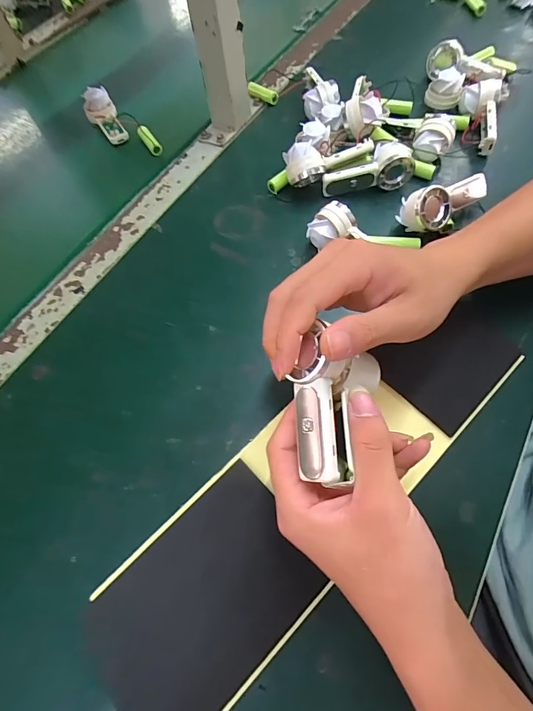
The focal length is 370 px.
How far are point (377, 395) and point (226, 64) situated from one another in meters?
0.39

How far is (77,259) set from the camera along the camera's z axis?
39.5 cm

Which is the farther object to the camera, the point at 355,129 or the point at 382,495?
the point at 355,129

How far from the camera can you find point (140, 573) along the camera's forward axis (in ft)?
0.82

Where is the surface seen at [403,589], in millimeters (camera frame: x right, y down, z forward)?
(64, 108, 169)

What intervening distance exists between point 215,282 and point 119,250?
0.386 feet

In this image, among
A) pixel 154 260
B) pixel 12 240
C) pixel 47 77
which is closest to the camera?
pixel 154 260

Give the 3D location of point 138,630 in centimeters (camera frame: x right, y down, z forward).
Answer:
(-8.3, 18.0, 23.9)

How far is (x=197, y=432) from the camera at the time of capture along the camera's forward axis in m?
0.30

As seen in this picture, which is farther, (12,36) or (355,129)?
(12,36)

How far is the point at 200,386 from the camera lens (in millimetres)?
313

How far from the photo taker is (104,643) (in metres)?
0.24

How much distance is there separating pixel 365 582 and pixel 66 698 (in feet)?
0.68

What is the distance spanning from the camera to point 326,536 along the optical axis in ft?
0.63

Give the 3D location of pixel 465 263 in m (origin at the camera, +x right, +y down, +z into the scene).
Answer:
(0.128, -0.059, 0.235)

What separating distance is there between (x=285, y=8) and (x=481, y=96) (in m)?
0.57

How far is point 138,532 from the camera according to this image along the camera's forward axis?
0.27 metres

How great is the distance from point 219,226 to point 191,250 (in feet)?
0.14

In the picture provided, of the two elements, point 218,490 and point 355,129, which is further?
point 355,129

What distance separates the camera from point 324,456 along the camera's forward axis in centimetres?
20.0

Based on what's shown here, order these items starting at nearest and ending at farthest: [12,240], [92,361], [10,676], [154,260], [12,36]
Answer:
[10,676], [92,361], [154,260], [12,36], [12,240]

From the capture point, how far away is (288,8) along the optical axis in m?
0.73
